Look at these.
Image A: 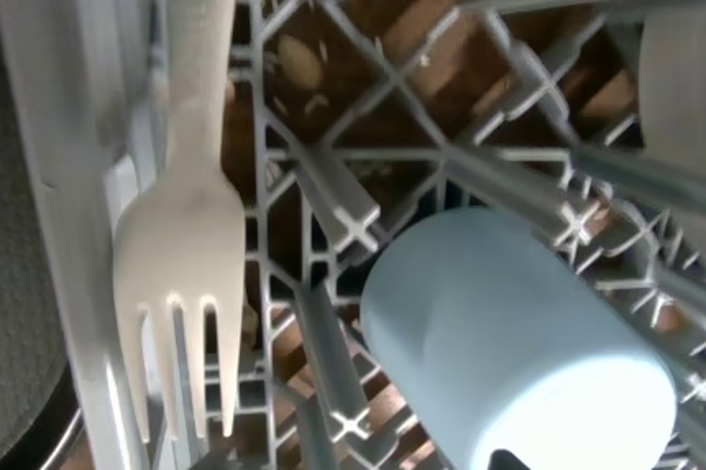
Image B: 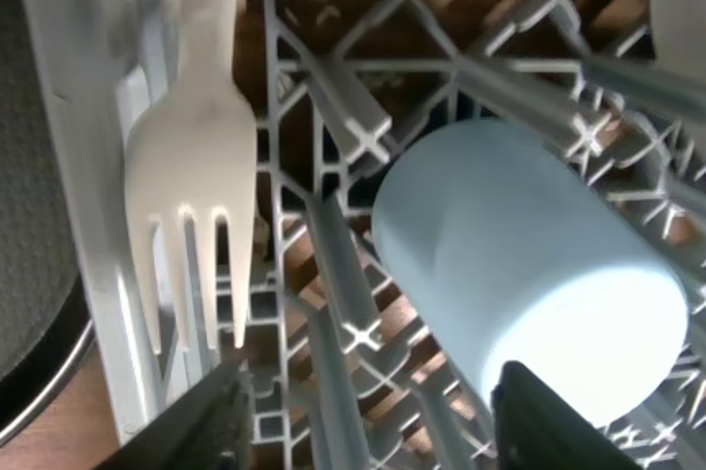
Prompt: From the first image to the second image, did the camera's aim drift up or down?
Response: down

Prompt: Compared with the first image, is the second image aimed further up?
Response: no

